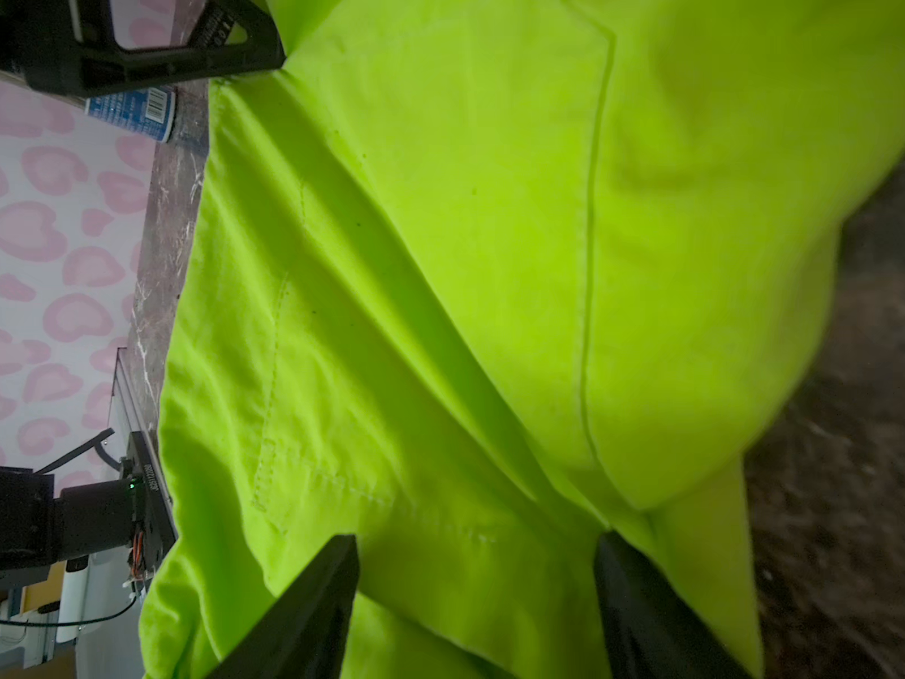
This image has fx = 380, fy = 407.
Input: How far should I advance the hand so its fingertips are level with the cloth near 528,203 (cm)?
Output: approx. 4.1 cm
Input: Gripper-to-cloth near 528,203 alignment offset, please. In cm, please.
Output: 1.3 cm right; 7.3 cm up
